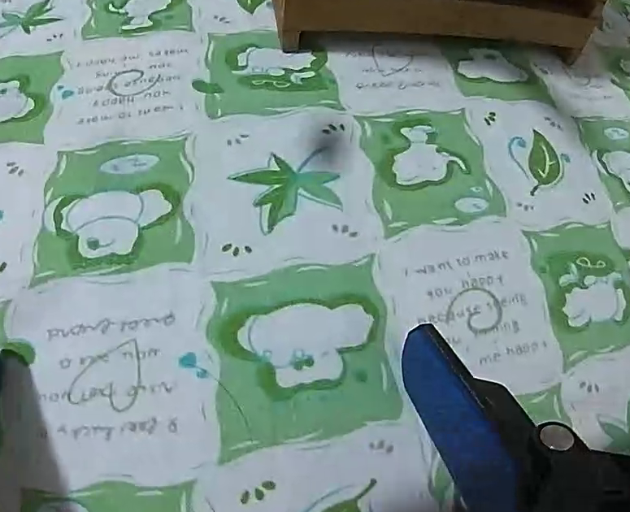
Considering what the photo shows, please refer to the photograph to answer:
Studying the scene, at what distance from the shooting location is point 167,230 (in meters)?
0.128

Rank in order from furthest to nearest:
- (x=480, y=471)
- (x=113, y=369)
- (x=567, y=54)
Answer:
(x=567, y=54) → (x=113, y=369) → (x=480, y=471)

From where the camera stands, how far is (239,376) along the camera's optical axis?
0.373 feet

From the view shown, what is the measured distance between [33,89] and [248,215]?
0.293ft

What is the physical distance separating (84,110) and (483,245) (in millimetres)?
130

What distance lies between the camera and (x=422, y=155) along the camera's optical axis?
0.154 m

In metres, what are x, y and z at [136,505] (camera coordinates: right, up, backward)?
(-0.036, -0.056, -0.095)

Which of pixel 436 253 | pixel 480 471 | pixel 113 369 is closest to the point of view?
pixel 480 471

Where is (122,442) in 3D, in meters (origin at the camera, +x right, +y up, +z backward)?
(-0.041, -0.043, -0.101)

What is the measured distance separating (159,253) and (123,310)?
0.018m

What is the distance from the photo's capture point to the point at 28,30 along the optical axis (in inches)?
6.19

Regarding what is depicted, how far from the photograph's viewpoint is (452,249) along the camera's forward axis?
13.9 cm

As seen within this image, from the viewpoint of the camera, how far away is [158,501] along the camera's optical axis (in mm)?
97

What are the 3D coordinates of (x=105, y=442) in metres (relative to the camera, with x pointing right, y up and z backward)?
(-0.045, -0.044, -0.101)

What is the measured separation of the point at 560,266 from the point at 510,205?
2.5cm

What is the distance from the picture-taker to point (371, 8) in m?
0.160

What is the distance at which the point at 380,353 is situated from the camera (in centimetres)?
12.2

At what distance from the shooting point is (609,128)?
0.583 ft

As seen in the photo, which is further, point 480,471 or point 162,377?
point 162,377

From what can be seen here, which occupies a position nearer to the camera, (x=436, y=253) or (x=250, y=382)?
(x=250, y=382)

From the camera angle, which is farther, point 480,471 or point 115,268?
point 115,268
